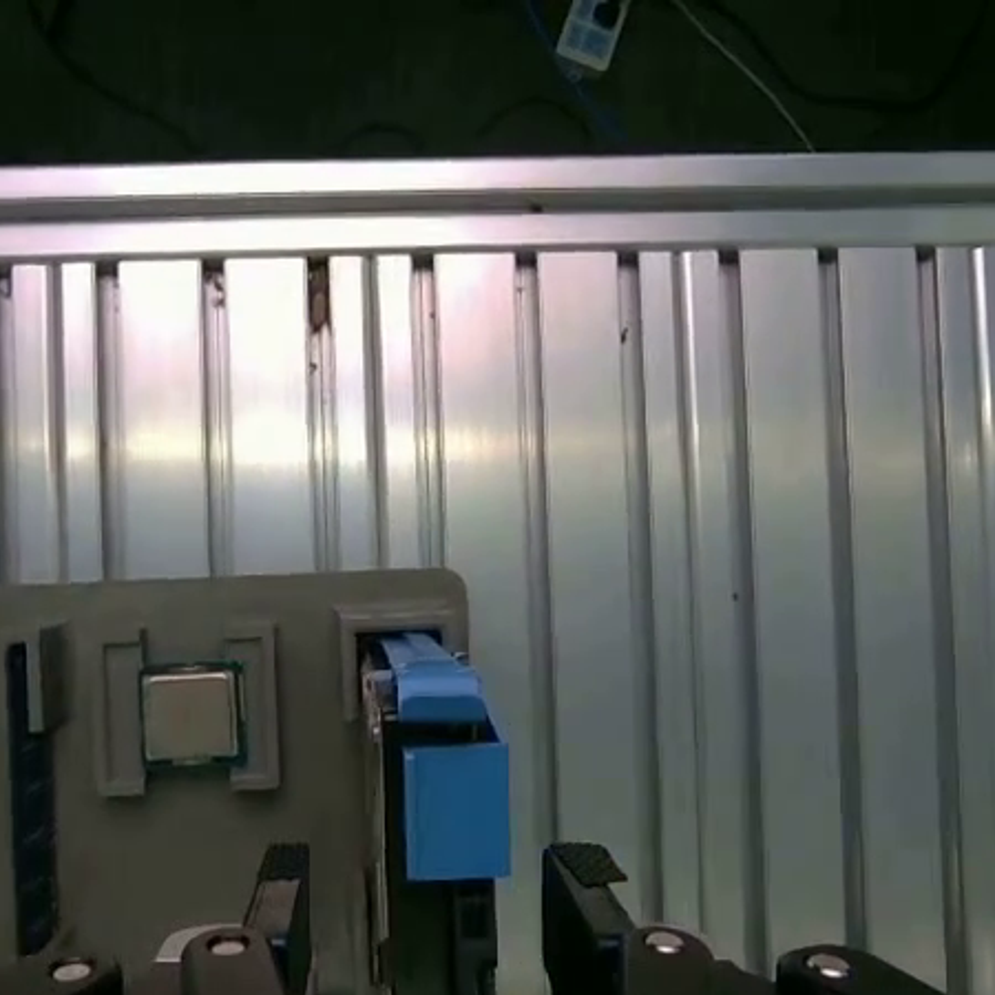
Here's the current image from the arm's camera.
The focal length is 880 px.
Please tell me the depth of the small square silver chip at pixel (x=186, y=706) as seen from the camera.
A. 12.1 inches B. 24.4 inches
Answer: A. 12.1 inches
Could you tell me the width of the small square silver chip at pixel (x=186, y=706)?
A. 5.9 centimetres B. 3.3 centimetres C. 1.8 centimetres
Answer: B. 3.3 centimetres
